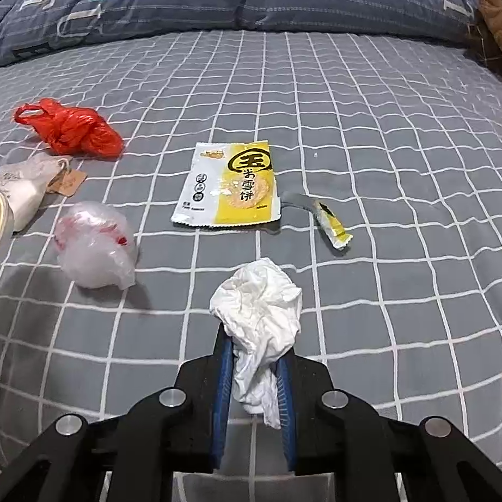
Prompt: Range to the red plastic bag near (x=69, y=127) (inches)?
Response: Depth: 12.1in.

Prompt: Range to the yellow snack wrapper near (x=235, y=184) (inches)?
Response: Depth: 11.4in.

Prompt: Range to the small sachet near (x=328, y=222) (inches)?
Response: Depth: 10.0in.

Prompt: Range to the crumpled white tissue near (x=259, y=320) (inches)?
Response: Depth: 4.0in.

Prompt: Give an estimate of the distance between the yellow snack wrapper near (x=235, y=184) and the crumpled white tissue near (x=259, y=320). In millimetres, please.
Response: The distance is about 206mm.

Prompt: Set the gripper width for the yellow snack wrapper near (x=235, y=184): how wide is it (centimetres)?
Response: Just about 8.4cm.

